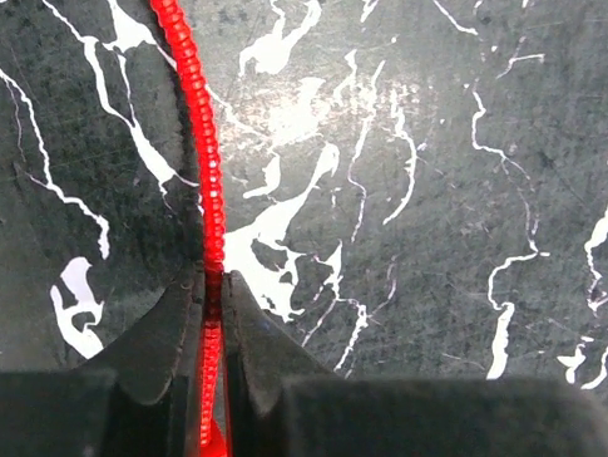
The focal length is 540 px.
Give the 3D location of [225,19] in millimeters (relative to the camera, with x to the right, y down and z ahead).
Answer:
(-18, -48, 121)

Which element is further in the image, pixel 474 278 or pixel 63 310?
pixel 474 278

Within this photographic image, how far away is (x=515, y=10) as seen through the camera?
0.483ft

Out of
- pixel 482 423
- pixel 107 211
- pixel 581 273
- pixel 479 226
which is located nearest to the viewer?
pixel 482 423

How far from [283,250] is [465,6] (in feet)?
0.261

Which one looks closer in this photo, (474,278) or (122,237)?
(122,237)

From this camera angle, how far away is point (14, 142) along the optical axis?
11.7 centimetres

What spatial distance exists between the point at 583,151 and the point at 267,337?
0.133m

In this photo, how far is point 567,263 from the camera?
205mm

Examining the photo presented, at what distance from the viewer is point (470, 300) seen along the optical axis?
198mm

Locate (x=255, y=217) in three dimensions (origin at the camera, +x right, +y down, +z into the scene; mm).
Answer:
(-14, -3, 151)

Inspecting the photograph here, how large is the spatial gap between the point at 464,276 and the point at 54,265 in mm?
131

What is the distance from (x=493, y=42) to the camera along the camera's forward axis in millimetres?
150

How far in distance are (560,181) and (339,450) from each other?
0.568 feet

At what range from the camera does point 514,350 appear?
8.70 inches

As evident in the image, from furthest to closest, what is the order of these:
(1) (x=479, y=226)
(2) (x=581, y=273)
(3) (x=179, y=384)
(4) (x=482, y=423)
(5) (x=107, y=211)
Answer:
(2) (x=581, y=273)
(1) (x=479, y=226)
(5) (x=107, y=211)
(3) (x=179, y=384)
(4) (x=482, y=423)

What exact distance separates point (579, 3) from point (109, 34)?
123mm

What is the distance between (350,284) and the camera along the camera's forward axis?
17.6cm

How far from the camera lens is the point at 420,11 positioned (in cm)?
13.8

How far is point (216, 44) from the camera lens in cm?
12.3

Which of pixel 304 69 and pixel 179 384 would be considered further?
pixel 304 69

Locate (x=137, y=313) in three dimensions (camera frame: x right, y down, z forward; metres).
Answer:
(-0.048, 0.025, 0.153)
